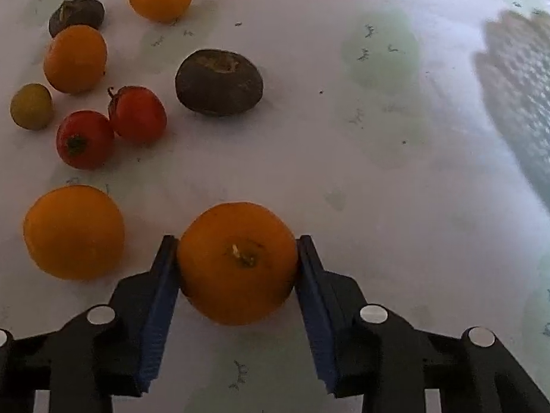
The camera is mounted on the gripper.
**Question:** Starting a slow downward pan at the top of the picture, which would a viewer see before the other: the dark brown fruit at (216,83) or the small orange fruit at (236,252)?
**Answer:** the dark brown fruit

**Question:** If a portrait-mode effect kept the foreground crisp and blurred the background, which of the dark brown fruit at (216,83) or the small orange fruit at (236,252) would end up blurrier?
**Answer:** the dark brown fruit

**Question:** If the items were numbered upward starting from the bottom of the picture, which of the small orange fruit at (236,252) or the dark brown fruit at (216,83) gets the smaller number?
**Answer:** the small orange fruit

